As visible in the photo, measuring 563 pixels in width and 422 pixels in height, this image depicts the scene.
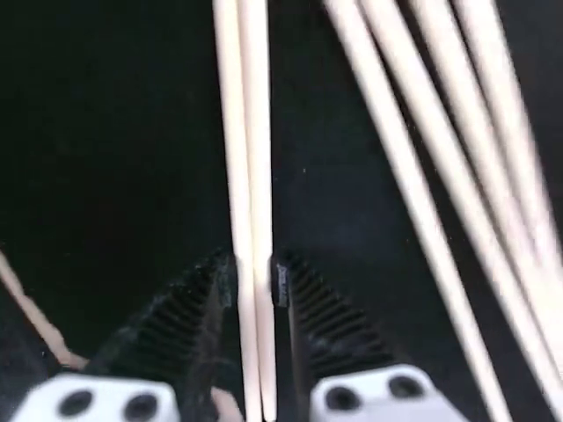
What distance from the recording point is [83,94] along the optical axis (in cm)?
10.8

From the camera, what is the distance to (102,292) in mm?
135

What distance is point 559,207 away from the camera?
0.385ft

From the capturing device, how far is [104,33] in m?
0.101

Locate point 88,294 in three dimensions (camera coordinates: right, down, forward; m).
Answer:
(-0.064, 0.030, 0.136)

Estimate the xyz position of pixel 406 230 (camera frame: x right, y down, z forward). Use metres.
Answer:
(0.040, 0.008, 0.123)

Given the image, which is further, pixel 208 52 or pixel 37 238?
pixel 37 238

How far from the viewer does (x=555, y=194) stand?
0.381 ft

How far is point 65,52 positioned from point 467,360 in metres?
0.162

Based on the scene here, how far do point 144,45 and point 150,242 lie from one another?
58 mm

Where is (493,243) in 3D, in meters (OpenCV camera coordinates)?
(0.067, 0.012, 0.124)

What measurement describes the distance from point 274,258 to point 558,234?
0.284 feet

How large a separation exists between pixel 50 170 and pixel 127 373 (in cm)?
6.7

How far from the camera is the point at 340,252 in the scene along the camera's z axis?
0.127m

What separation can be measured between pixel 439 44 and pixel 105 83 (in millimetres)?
87

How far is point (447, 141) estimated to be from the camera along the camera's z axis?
11.0 centimetres

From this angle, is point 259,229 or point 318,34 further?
point 259,229

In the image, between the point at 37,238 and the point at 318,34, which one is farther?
the point at 37,238

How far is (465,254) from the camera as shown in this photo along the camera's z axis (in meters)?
0.127

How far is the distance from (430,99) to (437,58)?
1.0 cm

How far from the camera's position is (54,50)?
0.103 meters
